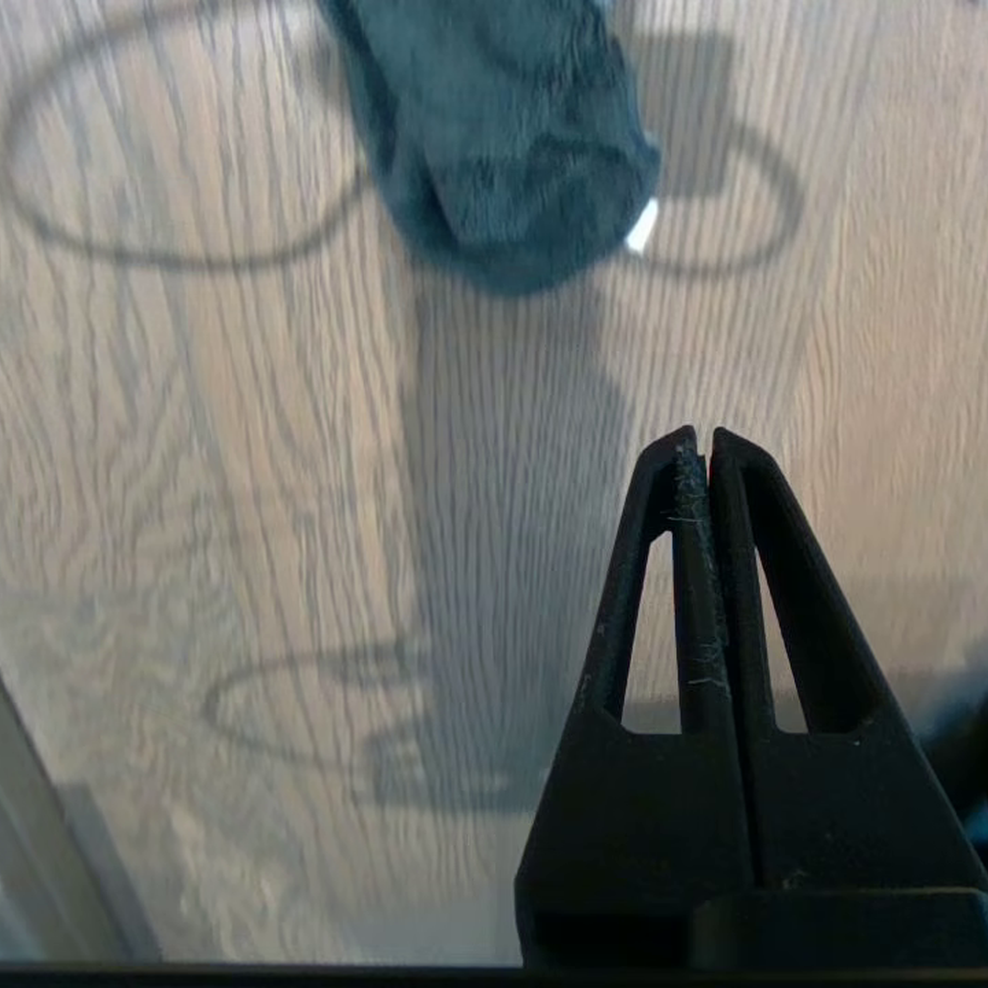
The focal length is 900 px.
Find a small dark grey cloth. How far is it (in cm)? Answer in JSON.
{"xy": [490, 80], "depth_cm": 26.1}
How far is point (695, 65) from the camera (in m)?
0.310
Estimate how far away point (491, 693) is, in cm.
49.6
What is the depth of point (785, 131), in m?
0.328
